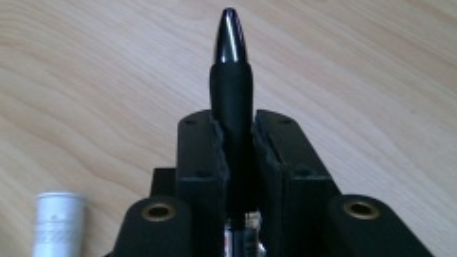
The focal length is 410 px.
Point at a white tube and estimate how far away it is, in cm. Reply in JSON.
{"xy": [59, 205], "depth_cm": 20.8}
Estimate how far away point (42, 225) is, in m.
0.20
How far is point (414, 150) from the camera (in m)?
0.24
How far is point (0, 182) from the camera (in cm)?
24.1
